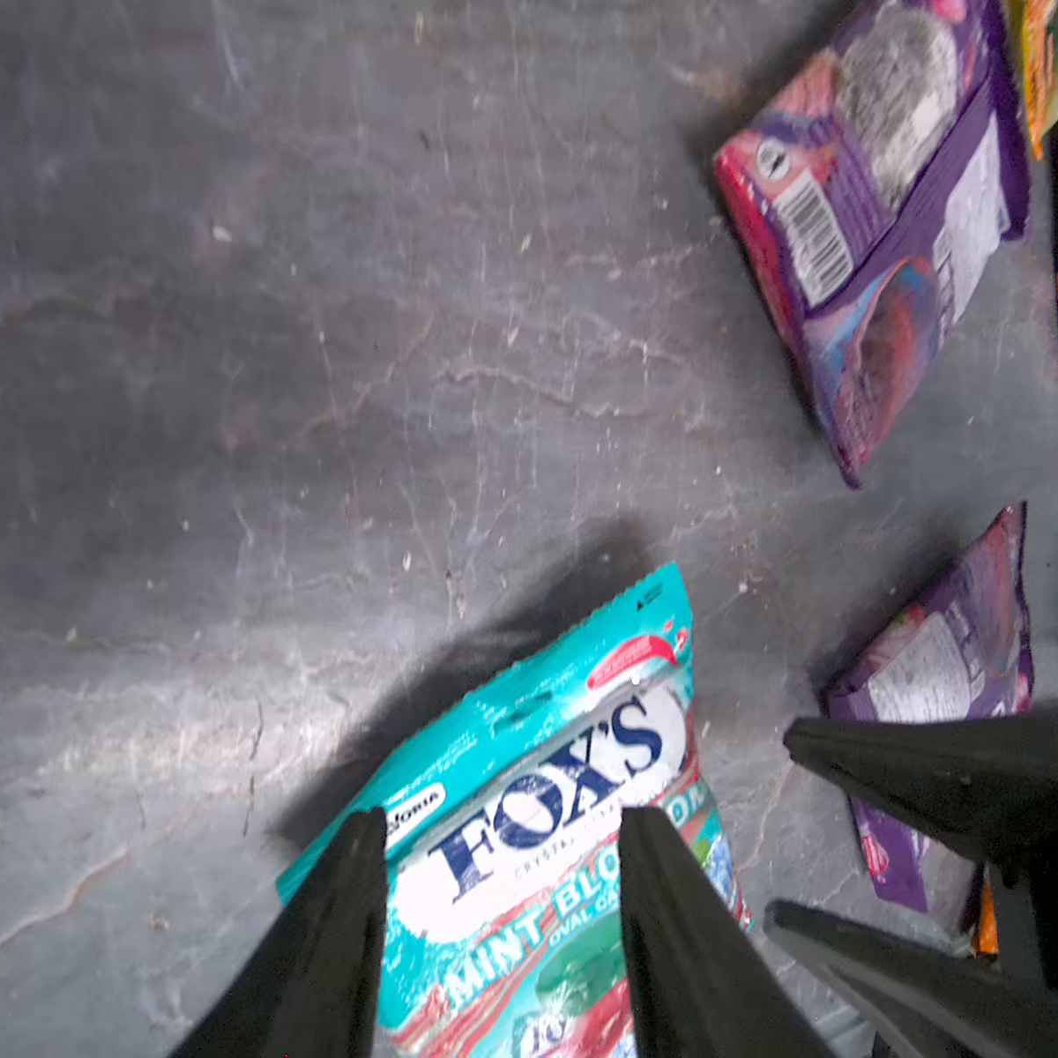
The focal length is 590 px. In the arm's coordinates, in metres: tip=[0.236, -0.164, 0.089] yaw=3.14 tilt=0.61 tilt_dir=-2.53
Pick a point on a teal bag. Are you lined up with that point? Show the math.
Teal bag: pixel (506, 791)
Spot straight below the gripper: (354, 677)
Offset right in the picture ≈ 0.036 m
Offset up in the picture ≈ -0.031 m
Picture right, in the arm's axes = (cos(yaw), sin(yaw)) = (cos(3.14), sin(3.14)) = (-1.000, 0.002)
Picture up, in the arm's axes = (-sin(yaw), cos(yaw)) = (-0.002, -1.000)
Move = offset right × picture right + offset up × picture up = 0.036 × (-1.000, 0.002) + (-0.031) × (-0.002, -1.000) = (-0.036, 0.031) m
Goal = tip + move = (0.236, -0.164) + (-0.036, 0.031) = (0.200, -0.133) m
Length of the move = √((-0.036)² + 0.031²) = 0.048 m
Lined up (within 0.02 m)? 0.048 ≥ 0.02, so no
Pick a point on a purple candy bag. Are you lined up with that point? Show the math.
Purple candy bag: pixel (870, 178)
Spot straight below the gripper: (354, 677)
Offset right in the picture ≈ 0.167 m
Offset up in the picture ≈ 0.138 m
Picture right, in the arm's axes = (cos(yaw), sin(yaw)) = (cos(3.14), sin(3.14)) = (-1.000, 0.002)
Picture up, in the arm's axes = (-sin(yaw), cos(yaw)) = (-0.002, -1.000)
Move = offset right × picture right + offset up × picture up = 0.167 × (-1.000, 0.002) + 0.138 × (-0.002, -1.000) = (-0.167, -0.138) m
Goal = tip + move = (0.236, -0.164) + (-0.167, -0.138) = (0.069, -0.302) m
Length of the move = √((-0.167)² + (-0.138)²) = 0.217 m
Lined up (within 0.02 m)? 0.217 ≥ 0.02, so no
